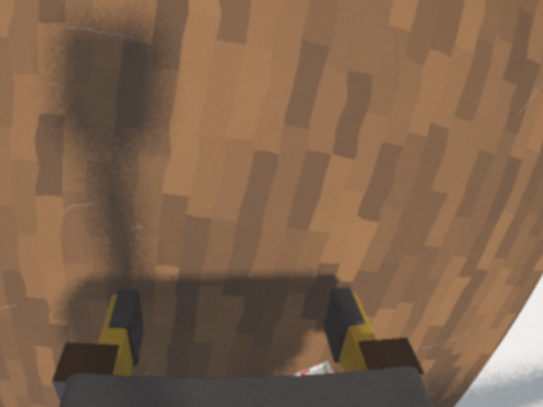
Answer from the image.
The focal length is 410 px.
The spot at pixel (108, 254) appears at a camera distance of 151 millimeters.
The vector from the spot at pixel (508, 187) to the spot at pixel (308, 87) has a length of 110 millimeters.
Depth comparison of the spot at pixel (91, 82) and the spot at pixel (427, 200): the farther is the spot at pixel (427, 200).
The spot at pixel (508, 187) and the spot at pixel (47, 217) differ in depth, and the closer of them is the spot at pixel (47, 217).
